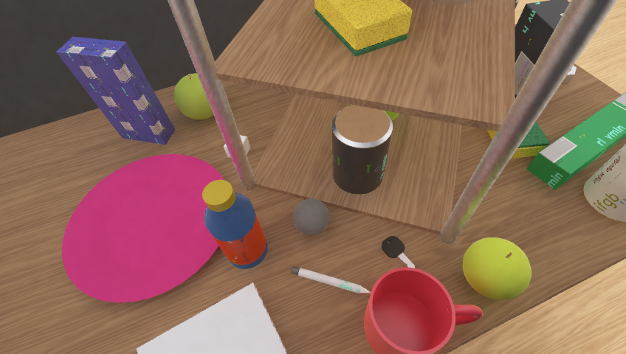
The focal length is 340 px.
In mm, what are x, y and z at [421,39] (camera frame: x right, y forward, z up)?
(114, 354, 145)

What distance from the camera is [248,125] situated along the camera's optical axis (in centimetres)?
58.4

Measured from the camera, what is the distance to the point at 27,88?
2.326 ft

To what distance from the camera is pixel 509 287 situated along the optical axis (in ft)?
1.16

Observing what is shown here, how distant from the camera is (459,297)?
1.308 ft

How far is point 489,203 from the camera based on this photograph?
470mm

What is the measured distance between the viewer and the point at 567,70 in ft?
0.72

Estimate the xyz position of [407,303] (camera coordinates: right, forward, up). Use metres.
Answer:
(0.111, 0.394, -0.148)

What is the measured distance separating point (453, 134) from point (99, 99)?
54.8cm

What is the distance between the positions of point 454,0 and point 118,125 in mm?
523

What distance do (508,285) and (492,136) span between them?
26.4cm

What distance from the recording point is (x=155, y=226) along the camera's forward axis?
1.553 ft

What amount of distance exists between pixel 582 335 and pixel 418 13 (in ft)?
4.13

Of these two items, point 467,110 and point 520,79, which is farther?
point 520,79

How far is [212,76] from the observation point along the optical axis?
339 mm

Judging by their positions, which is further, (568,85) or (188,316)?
(568,85)

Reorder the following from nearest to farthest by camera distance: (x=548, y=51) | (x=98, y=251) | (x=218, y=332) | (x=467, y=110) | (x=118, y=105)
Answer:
1. (x=548, y=51)
2. (x=467, y=110)
3. (x=218, y=332)
4. (x=98, y=251)
5. (x=118, y=105)
